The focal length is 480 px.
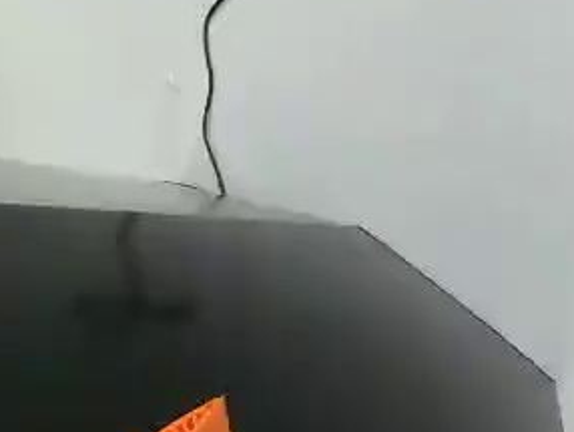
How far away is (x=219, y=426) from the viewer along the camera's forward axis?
0.173m

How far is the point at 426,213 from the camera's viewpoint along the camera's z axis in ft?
2.853

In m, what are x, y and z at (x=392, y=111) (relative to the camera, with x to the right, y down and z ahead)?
(0.193, -0.189, 0.913)

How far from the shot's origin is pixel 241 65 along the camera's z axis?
3.493 feet

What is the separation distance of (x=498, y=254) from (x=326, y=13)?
54.2cm

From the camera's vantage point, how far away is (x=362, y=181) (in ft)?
3.075

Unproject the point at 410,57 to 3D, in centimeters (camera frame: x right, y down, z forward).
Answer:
(22.2, -28.0, 90.1)

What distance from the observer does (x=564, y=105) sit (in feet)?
2.513

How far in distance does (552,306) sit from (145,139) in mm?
895

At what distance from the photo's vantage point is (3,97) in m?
1.360

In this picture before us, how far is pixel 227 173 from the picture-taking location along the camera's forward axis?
107.9 centimetres

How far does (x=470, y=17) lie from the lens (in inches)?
33.59

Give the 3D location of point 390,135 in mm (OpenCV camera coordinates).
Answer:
(190, -147, 913)

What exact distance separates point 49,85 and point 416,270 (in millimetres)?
912

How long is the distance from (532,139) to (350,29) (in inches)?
15.34

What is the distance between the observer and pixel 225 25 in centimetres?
108.2
